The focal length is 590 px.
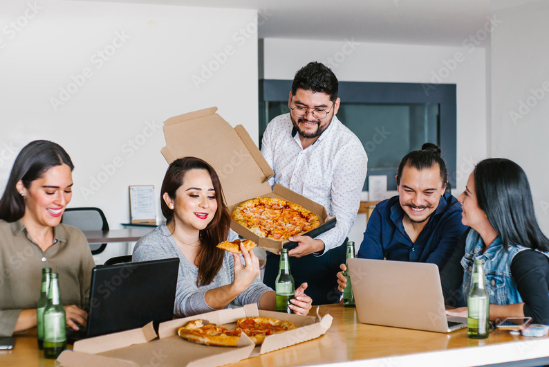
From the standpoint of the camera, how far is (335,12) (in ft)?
17.0

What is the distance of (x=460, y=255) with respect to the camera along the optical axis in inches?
80.8

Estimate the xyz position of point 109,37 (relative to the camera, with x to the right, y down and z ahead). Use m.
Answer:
(-1.38, -1.22, 4.95)

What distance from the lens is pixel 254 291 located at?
6.87 ft

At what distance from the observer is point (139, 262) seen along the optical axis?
1501 mm

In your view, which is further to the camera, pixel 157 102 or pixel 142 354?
pixel 157 102

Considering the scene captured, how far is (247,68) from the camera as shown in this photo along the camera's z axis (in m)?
5.23

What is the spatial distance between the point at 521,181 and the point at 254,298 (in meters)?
0.97

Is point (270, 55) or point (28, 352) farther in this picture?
point (270, 55)

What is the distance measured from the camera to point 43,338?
4.76 ft

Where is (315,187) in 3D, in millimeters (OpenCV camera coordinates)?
(187, 17, 2686)

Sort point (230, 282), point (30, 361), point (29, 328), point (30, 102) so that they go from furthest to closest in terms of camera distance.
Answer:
point (30, 102)
point (230, 282)
point (29, 328)
point (30, 361)

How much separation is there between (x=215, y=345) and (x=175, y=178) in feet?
2.48

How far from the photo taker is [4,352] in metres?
1.48

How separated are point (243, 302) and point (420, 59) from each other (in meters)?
5.28

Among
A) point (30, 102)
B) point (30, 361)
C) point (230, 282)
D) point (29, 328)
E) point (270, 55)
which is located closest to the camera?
point (30, 361)

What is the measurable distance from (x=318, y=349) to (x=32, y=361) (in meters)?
0.69

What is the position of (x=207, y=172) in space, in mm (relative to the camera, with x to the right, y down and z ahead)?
(-239, -38, 2095)

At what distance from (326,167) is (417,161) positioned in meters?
0.55

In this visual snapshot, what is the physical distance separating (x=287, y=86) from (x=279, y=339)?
4.98 m

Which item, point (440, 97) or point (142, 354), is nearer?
point (142, 354)

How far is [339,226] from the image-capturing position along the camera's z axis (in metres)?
2.57

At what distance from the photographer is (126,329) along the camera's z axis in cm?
153
